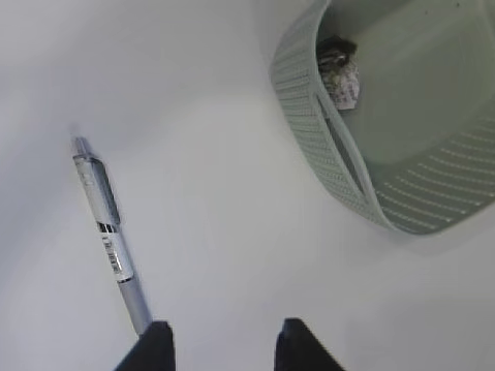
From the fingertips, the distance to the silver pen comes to 21.4 cm.
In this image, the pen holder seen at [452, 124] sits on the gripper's right.
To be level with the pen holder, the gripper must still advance 27.9 cm.
